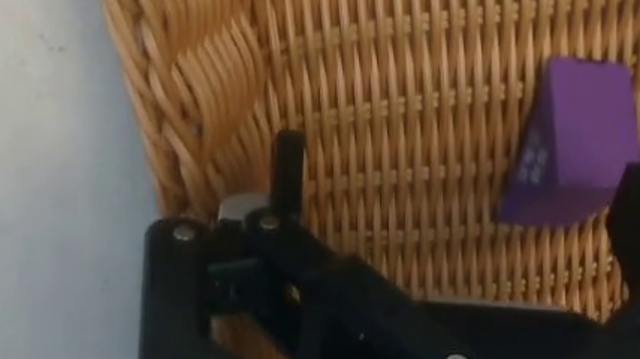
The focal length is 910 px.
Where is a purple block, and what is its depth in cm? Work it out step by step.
Position in the image: (580, 144)
Edge pixels: (555, 224), (610, 63)
Apparent span = sqrt((610 - 555)^2 + (224 - 63)^2) = 170 px
Real span: about 5.6 cm
Distance from the camera = focal length * real span / apparent span = 910 * 5.6 / 170 = 30.0 cm
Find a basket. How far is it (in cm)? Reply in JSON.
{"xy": [394, 42], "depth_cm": 28.5}
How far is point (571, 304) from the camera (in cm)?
34.9
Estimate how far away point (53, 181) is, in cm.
30.6
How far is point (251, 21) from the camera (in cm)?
27.8
